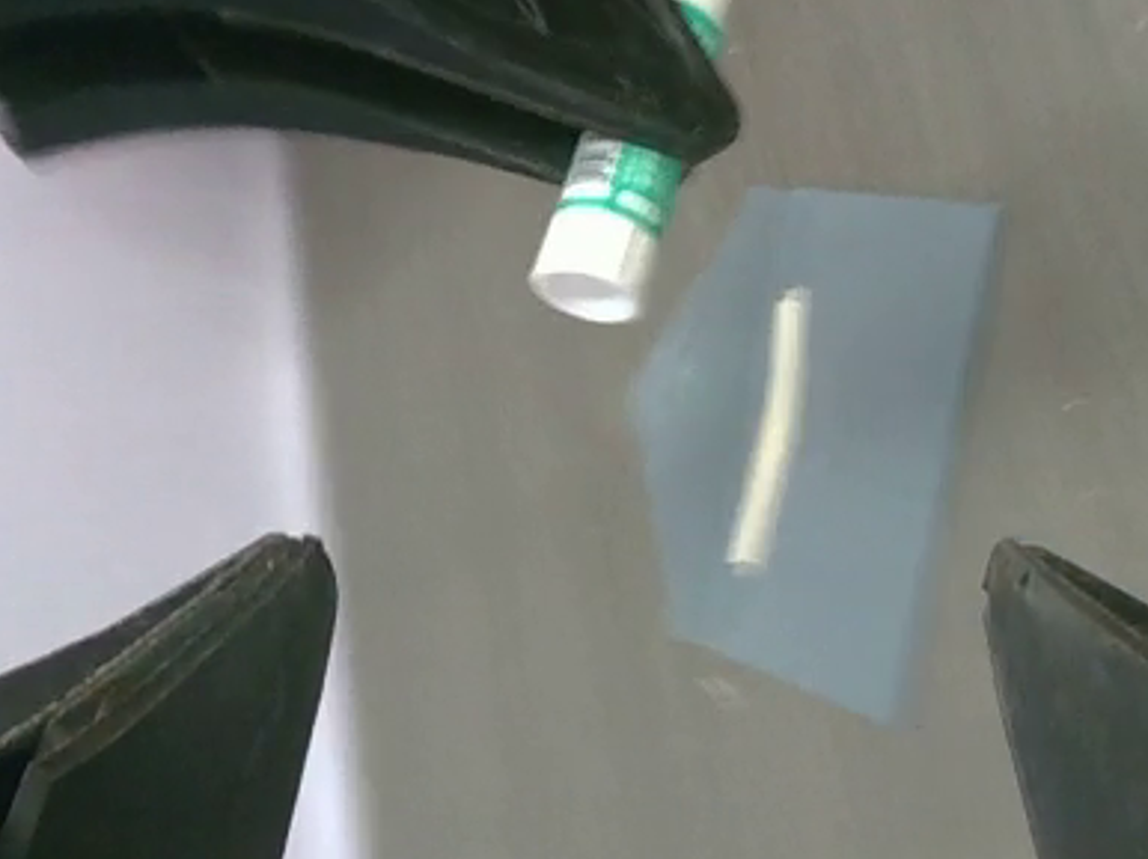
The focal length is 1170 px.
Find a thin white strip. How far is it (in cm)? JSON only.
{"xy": [750, 548], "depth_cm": 53.2}
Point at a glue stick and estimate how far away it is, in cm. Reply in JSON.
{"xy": [593, 268], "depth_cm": 19.5}
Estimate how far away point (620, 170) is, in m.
0.201
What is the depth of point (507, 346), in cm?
66.0
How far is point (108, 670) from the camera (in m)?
0.097
